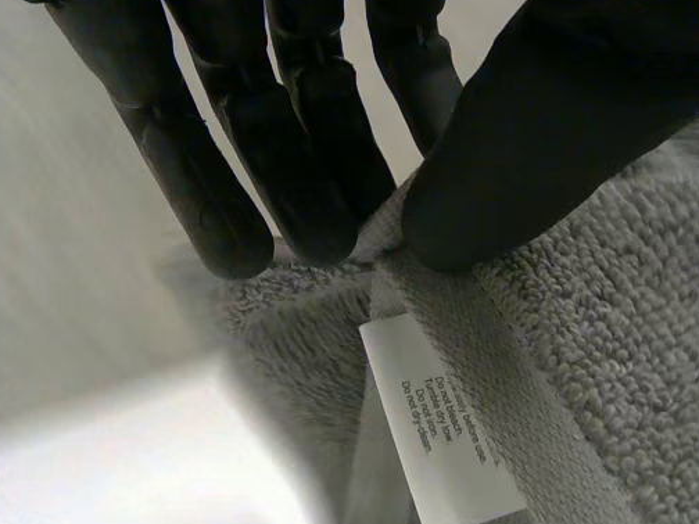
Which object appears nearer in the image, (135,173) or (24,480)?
(24,480)

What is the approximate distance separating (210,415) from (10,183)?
27.6cm

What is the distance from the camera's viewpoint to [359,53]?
0.680 meters

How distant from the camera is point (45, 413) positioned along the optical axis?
1.759ft

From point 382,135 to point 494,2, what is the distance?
11.30 inches

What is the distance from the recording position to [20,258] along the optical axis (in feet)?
1.696

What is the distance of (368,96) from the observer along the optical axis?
0.694 metres

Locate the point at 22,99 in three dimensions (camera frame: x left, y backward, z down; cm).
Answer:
(29.3, -50.8, -14.7)

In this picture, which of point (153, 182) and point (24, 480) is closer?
point (24, 480)

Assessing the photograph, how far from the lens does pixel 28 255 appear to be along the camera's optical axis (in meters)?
0.521

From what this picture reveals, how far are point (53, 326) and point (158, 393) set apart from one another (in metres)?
0.117

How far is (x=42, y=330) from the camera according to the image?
0.531 meters

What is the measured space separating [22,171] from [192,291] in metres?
0.192

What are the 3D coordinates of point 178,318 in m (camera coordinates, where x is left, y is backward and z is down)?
(0.183, -0.596, 0.061)

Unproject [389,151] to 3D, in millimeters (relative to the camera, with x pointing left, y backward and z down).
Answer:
(-53, -719, -145)

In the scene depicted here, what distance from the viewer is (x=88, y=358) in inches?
21.81

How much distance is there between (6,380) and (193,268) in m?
0.199

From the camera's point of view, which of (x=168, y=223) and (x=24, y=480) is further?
(x=168, y=223)

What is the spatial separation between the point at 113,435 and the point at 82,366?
11.0 cm

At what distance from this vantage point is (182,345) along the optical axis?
23.62 inches

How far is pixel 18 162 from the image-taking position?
0.510 meters
